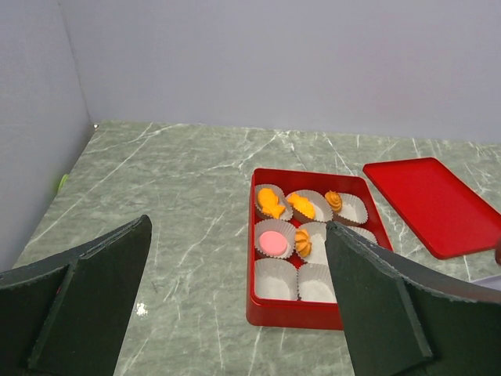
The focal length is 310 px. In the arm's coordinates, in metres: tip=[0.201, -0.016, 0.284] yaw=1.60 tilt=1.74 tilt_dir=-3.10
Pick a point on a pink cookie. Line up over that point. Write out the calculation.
Pink cookie: at (272, 240)
Where the gripper would land: below the image
Error right in the image ≈ 0.068 m
Error up in the image ≈ 0.213 m
Image right, in the arm's axes = (cos(yaw), sin(yaw)) = (cos(1.60), sin(1.60)) = (-0.029, 1.000)
Image up, in the arm's axes = (-sin(yaw), cos(yaw)) = (-1.000, -0.029)
Move = error right × image right + error up × image up = 0.068 × (-0.029, 1.000) + 0.213 × (-1.000, -0.029) = (-0.215, 0.062) m
Target = tip + move = (0.201, -0.016) + (-0.215, 0.062) = (-0.014, 0.046) m
Length of the move = √((-0.215)² + 0.062²) = 0.224 m
Lined up to begin with (within 0.02 m)? 0.224 ≥ 0.02, so no
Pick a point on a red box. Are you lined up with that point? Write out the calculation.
Red box: at (264, 312)
Where the gripper would land: below the image
Error right in the image ≈ 0.049 m
Error up in the image ≈ 0.079 m
Image right, in the arm's axes = (cos(yaw), sin(yaw)) = (cos(1.60), sin(1.60)) = (-0.029, 1.000)
Image up, in the arm's axes = (-sin(yaw), cos(yaw)) = (-1.000, -0.029)
Move = error right × image right + error up × image up = 0.049 × (-0.029, 1.000) + 0.079 × (-1.000, -0.029) = (-0.080, 0.047) m
Target = tip + move = (0.201, -0.016) + (-0.080, 0.047) = (0.121, 0.031) m
Length of the move = √((-0.080)² + 0.047²) = 0.093 m
Lined up (within 0.02 m)? 0.093 ≥ 0.02, so no
